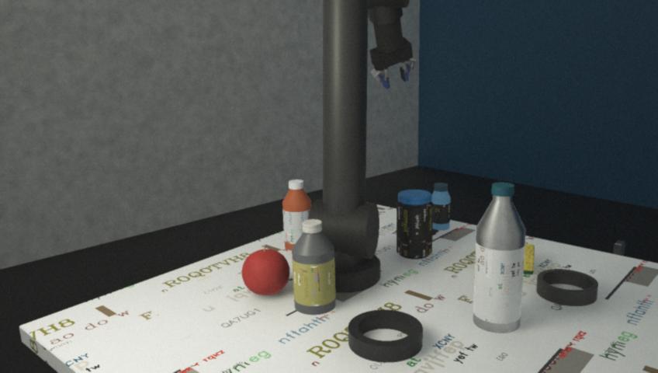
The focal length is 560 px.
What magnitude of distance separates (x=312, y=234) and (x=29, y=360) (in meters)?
1.89

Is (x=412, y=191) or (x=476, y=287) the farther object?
(x=412, y=191)

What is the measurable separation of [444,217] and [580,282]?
0.35 metres

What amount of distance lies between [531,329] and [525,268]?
0.20 meters

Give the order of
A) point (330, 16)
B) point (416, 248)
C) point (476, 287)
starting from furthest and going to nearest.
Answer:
point (416, 248) → point (330, 16) → point (476, 287)

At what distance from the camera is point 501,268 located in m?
0.78

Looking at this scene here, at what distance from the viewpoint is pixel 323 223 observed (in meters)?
0.95

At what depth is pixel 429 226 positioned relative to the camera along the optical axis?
3.523 feet

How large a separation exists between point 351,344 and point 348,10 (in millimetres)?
510

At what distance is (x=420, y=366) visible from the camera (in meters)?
0.73

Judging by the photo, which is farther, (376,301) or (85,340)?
(376,301)

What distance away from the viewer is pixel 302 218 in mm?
1131

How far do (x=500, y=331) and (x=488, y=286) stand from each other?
0.07m

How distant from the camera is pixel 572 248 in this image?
3.666ft

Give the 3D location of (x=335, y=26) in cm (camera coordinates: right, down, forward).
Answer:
(1.1, -25.6, 89.8)

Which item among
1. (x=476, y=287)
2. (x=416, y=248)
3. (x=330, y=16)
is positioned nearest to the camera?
(x=476, y=287)

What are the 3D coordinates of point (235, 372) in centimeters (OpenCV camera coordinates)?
(-12.1, 24.1, 72.8)

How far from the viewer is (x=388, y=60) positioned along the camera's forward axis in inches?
49.43

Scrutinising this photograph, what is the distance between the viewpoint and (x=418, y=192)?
1.09 metres

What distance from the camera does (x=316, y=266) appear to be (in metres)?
0.86

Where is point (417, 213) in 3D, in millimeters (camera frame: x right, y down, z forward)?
(167, 50, 1056)

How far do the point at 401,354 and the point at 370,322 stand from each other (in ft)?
0.29

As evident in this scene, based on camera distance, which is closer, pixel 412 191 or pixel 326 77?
pixel 326 77
